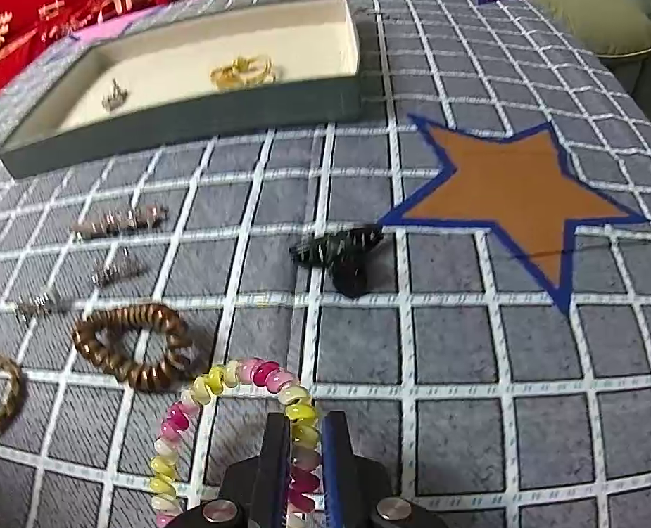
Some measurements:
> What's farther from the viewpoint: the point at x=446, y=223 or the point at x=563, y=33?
the point at x=563, y=33
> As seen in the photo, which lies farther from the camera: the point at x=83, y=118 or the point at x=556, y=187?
the point at x=83, y=118
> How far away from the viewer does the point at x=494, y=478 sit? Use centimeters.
13.5 centimetres
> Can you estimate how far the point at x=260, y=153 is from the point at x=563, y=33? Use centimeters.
37.8 centimetres
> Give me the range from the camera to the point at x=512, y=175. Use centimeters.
23.3 centimetres
